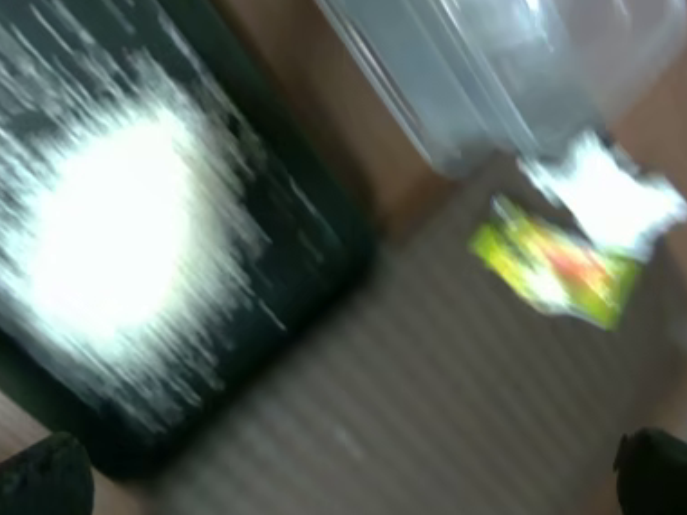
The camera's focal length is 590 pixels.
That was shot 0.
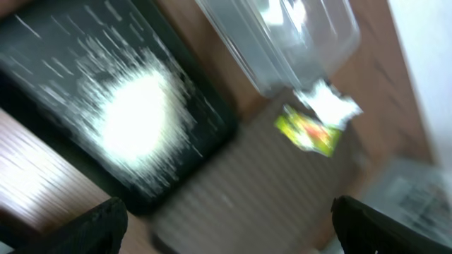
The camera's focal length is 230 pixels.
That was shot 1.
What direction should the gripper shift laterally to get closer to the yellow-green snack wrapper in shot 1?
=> right
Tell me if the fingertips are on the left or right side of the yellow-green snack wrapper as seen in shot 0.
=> left
